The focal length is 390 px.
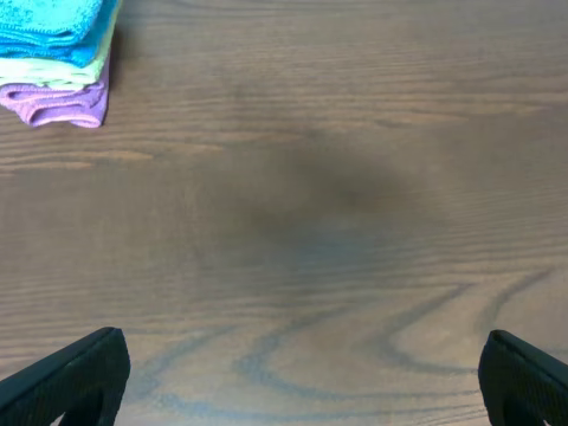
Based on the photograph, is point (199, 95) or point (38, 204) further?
point (199, 95)

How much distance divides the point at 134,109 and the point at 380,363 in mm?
360

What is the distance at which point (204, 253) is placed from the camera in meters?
0.360

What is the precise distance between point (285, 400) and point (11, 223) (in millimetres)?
302

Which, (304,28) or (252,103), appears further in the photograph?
(304,28)

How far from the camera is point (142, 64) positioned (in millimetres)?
454

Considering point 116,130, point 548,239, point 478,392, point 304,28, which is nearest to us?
point 478,392

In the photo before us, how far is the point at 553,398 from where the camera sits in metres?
0.067

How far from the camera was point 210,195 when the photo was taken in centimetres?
38.4

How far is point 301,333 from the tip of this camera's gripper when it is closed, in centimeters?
24.7

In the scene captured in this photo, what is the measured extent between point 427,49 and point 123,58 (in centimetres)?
36.8

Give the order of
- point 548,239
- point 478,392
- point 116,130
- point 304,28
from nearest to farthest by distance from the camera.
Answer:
point 478,392
point 548,239
point 116,130
point 304,28

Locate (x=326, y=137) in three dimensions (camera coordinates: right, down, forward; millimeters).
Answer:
(46, -81, 413)

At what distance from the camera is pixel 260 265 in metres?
0.356

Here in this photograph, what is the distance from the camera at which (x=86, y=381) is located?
81mm

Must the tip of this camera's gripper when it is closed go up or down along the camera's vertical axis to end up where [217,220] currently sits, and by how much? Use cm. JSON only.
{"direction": "up", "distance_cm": 2.6}

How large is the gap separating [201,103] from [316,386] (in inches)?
12.29

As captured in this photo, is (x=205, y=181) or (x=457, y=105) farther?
(x=457, y=105)

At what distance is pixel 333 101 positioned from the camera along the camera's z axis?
0.434 m

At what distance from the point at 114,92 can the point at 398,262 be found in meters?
0.357

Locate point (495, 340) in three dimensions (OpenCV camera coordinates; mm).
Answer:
(50, 30, 87)

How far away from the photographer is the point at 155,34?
473 mm

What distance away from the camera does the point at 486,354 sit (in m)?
0.091

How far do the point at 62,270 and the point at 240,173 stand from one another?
0.186 m

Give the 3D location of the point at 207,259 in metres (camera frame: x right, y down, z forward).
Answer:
(-0.070, 0.043, 0.358)

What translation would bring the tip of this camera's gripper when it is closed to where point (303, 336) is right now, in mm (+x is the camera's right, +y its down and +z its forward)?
(14, 73, 236)

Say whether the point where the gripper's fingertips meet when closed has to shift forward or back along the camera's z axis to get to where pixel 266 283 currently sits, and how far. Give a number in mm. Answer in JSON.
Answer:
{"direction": "forward", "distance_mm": 255}
